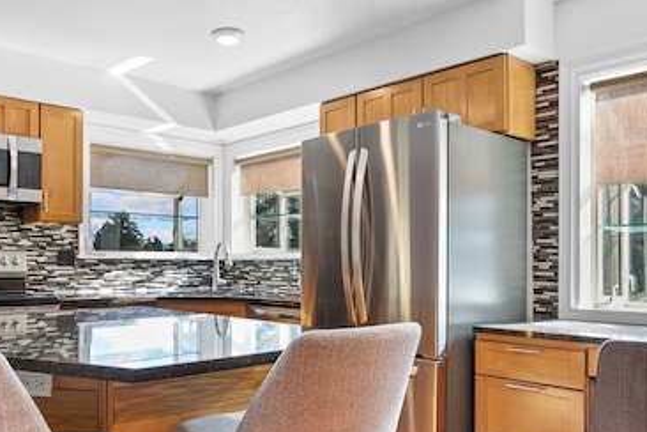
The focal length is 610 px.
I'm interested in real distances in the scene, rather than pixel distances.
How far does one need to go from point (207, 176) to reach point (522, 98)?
108 inches

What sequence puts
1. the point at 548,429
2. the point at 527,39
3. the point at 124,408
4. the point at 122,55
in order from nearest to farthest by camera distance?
the point at 124,408, the point at 548,429, the point at 527,39, the point at 122,55

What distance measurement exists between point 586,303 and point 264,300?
1.84 metres

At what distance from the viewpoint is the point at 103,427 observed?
1459 mm

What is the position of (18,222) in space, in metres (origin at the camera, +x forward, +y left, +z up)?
(3.89, 2.07, -0.04)

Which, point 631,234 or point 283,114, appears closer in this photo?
point 631,234

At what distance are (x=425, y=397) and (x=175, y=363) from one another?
179 centimetres

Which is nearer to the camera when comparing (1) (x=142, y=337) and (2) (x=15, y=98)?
(1) (x=142, y=337)

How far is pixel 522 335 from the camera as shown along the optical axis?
272 centimetres

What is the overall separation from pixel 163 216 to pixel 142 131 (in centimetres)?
74

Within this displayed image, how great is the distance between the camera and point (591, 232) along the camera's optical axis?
3.28m

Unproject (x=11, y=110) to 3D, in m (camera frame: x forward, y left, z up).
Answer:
(3.67, 1.97, 0.67)

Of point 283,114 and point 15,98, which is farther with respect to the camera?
point 283,114

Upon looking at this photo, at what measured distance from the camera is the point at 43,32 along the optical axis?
3463mm

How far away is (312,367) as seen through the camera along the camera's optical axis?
3.96ft

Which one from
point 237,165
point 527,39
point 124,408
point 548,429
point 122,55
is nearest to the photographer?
point 124,408

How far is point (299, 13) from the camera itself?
11.2 ft

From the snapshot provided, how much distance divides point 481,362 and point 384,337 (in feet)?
5.68

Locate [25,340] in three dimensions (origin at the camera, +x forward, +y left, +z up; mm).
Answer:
(1533, 806, -336)

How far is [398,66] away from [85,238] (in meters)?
2.44

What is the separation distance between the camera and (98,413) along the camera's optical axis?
1.47m

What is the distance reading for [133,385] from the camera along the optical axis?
153cm

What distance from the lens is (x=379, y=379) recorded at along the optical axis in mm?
1324
